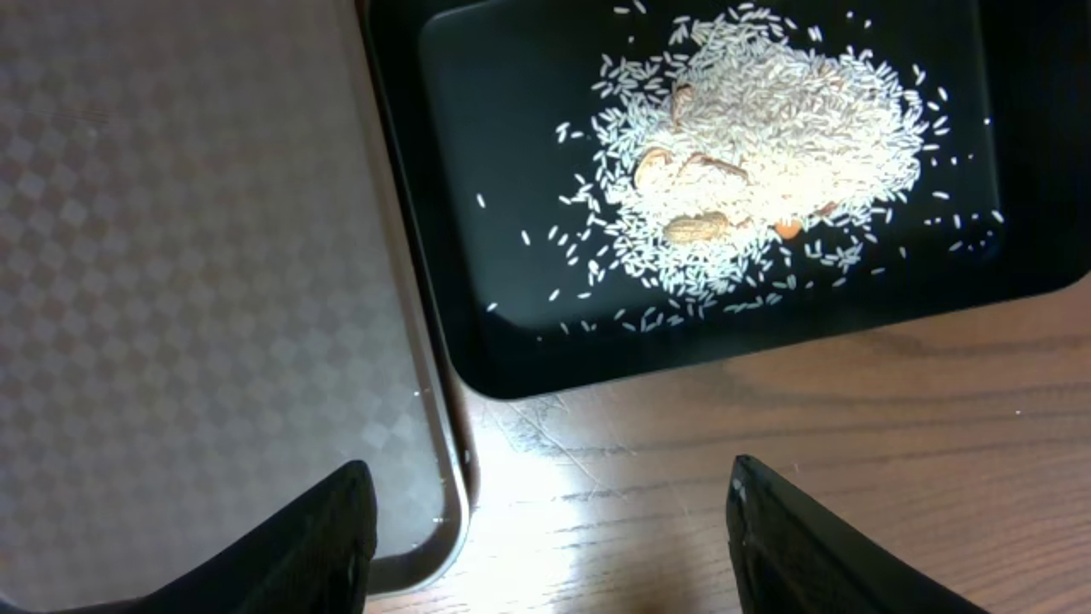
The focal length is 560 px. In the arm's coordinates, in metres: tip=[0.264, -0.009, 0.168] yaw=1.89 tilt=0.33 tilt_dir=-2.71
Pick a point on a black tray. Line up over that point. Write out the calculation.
Black tray: at (486, 65)
Where the gripper would land: (556, 339)
Error right in the image ≈ -0.032 m
Error up in the image ≈ 0.129 m
Image right, in the arm's axes = (cos(yaw), sin(yaw)) = (cos(1.89), sin(1.89)) = (-0.314, 0.949)
Image up, in the arm's axes = (-sin(yaw), cos(yaw)) = (-0.949, -0.314)
Move = error right · image right + error up · image up = -0.032 · (-0.314, 0.949) + 0.129 · (-0.949, -0.314) = (-0.112, -0.071) m
Target = tip + move = (0.264, -0.009) + (-0.112, -0.071) = (0.152, -0.080) m
Distance to move = √((-0.112)² + (-0.071)²) = 0.133 m
Lined up before moving (within 0.02 m)? 0.133 ≥ 0.02, so no
